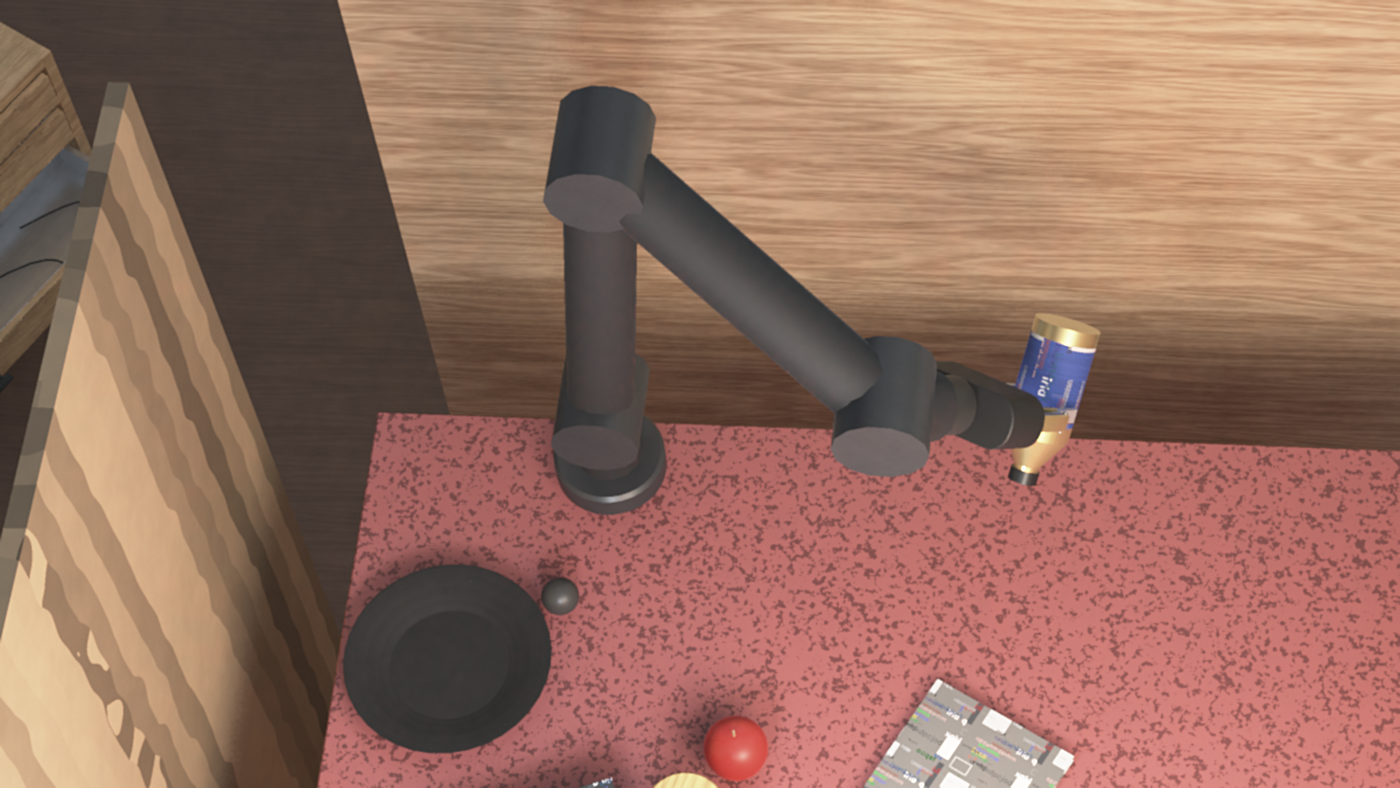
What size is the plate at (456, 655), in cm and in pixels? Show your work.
True size ~ 21.3 cm
Opposite edges: (347, 692), (546, 625)
Size in the image = sqrt((546 - 347)**2 + (692 - 625)**2) = 210 px
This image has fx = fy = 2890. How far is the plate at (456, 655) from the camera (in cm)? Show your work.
Depth = focal length * true size / size in the image = 2890 * 21.3 / 210 = 293.1 cm
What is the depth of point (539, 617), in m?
2.968
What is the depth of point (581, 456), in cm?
296.3
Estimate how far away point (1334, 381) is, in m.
3.378
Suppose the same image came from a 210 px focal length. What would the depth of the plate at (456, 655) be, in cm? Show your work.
Depth = focal length * true size / size in the image = 210 * 21.3 / 210 = 21.3 cm
